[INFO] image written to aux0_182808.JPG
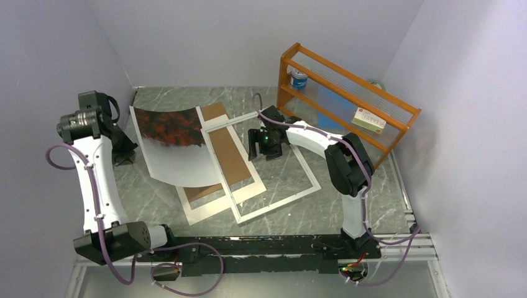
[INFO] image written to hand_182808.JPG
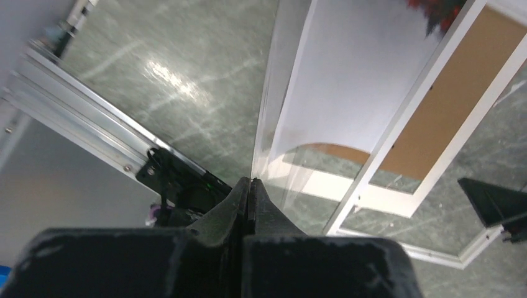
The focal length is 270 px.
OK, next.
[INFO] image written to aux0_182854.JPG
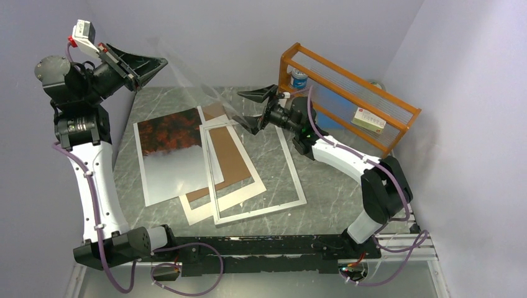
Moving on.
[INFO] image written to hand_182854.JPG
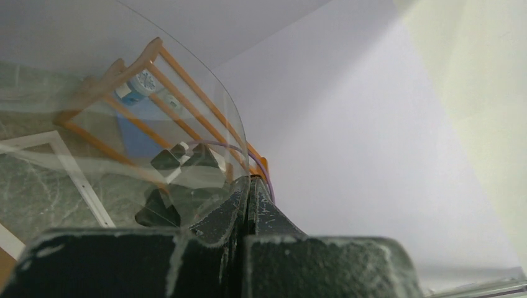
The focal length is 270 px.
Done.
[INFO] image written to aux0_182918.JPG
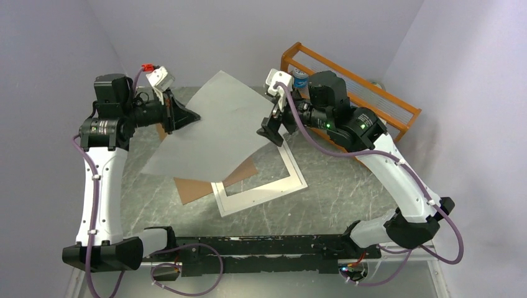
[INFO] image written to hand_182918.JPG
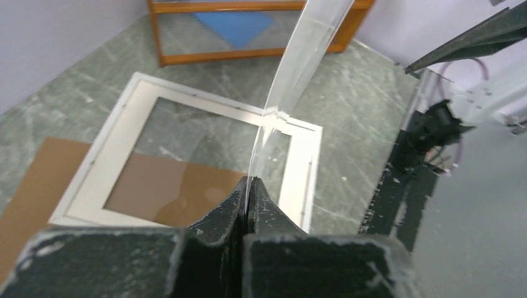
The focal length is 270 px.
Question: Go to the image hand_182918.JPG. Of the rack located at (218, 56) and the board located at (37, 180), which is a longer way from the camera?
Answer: rack

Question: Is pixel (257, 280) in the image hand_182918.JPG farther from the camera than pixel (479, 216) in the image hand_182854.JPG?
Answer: Nope

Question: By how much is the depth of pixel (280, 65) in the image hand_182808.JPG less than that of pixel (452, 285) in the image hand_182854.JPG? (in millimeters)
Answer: 470

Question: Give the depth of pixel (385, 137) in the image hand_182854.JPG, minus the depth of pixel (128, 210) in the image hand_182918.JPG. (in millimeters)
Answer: 392

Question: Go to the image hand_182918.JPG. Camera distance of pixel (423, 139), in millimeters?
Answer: 610

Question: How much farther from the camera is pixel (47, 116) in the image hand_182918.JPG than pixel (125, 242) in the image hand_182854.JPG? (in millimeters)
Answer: 486

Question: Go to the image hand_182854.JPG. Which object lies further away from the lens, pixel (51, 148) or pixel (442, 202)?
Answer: pixel (442, 202)

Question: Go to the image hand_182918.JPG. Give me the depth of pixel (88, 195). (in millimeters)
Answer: 469

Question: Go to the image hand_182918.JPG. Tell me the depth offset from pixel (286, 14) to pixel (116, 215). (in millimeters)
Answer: -302

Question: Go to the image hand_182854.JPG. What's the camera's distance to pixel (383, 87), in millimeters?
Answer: 864

